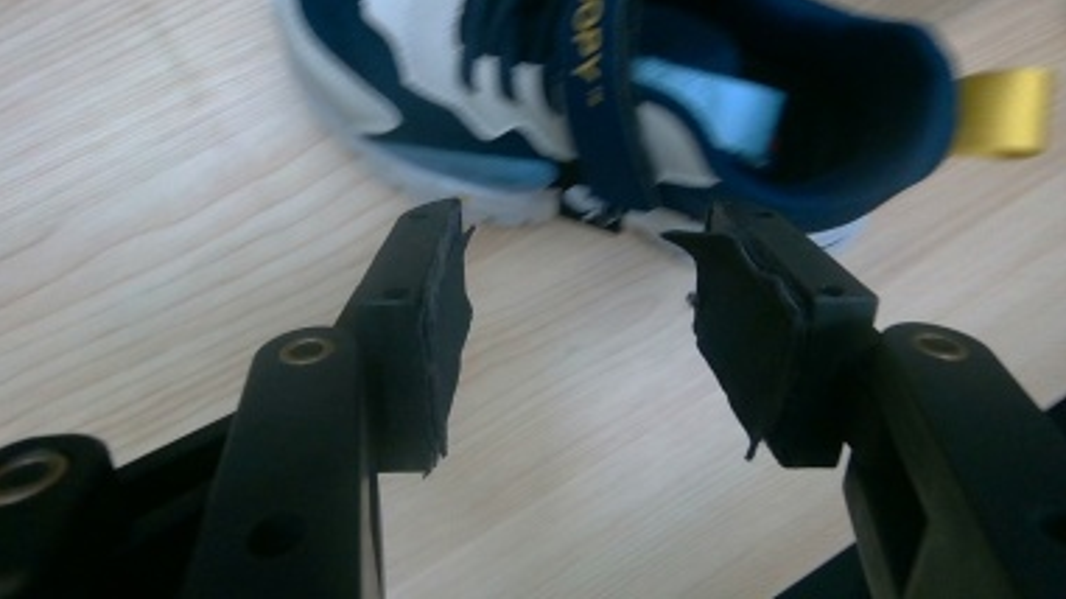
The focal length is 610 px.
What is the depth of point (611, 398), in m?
0.239
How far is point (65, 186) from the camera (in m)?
0.220
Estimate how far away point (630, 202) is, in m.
0.170
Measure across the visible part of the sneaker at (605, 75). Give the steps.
Physical size ≈ 19.2 cm
Edges: (291, 63), (951, 89)
Size in the image = √((951 − 291)² + (89 − 63)²) = 661 px
